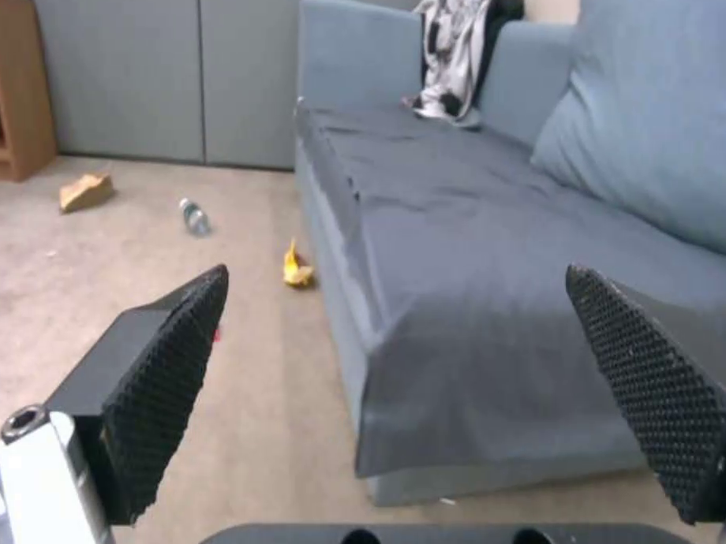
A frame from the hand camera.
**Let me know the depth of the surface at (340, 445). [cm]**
66.7 cm.

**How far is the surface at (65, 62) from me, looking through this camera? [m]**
1.541 m.

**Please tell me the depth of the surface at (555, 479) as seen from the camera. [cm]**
67.3 cm.

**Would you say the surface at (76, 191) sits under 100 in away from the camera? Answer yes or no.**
Yes.

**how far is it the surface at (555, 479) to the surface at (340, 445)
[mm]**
383 mm.

